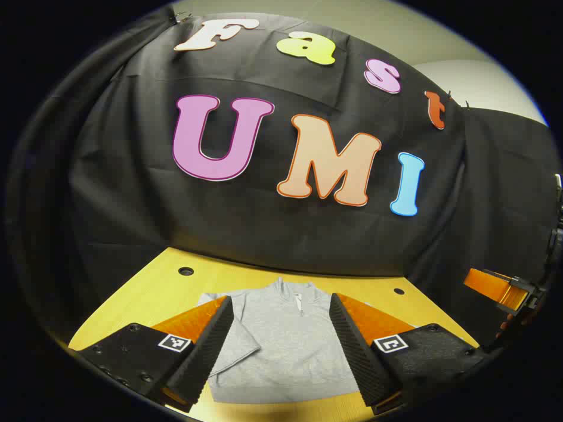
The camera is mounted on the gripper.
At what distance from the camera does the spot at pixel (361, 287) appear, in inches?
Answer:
approximately 25.4 in
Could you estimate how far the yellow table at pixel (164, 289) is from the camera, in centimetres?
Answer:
approximately 41.9 cm
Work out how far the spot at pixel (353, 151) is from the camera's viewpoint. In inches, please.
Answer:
approximately 22.7 in
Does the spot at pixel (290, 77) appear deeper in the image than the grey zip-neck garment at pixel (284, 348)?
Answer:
yes
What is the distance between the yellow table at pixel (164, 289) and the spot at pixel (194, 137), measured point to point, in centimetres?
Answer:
approximately 52.7 cm
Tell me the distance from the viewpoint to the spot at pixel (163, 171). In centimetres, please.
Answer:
approximately 54.4 cm
